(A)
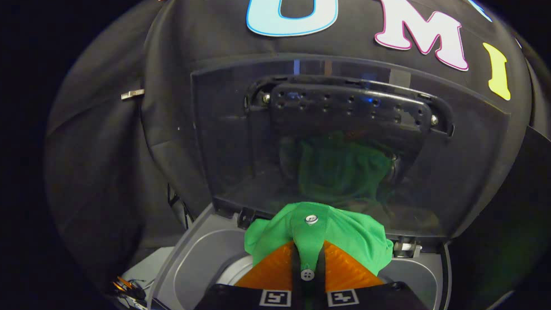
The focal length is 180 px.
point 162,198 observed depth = 86.3 cm
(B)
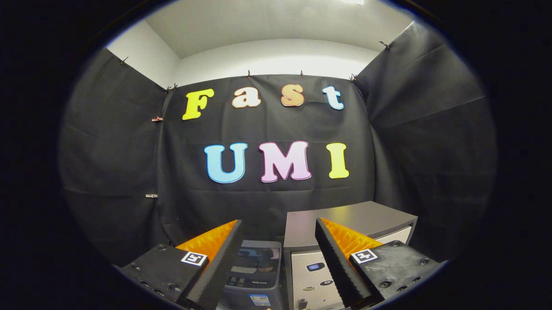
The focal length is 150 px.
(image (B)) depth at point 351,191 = 99.8 cm
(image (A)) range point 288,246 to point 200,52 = 70.3 cm
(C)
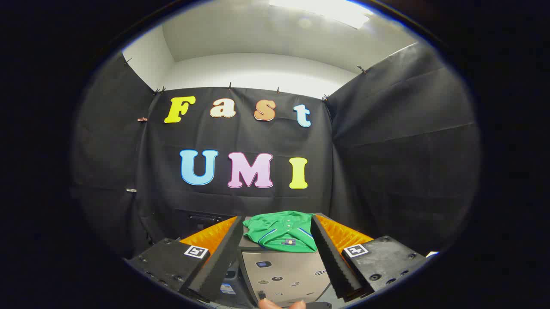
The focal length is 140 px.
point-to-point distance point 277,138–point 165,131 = 105.5 cm
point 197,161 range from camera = 98.6 cm
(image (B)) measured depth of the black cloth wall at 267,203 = 98.2 cm
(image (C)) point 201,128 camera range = 105.1 cm
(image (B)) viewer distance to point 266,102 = 116.8 cm
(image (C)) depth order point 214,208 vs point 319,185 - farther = point 319,185
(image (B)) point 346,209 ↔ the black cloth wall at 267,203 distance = 57.4 cm
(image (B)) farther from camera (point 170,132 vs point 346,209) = point 170,132
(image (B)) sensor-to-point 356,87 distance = 118.8 cm
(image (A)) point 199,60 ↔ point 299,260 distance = 70.3 cm
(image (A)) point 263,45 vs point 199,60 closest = point 263,45
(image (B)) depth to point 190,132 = 109.1 cm
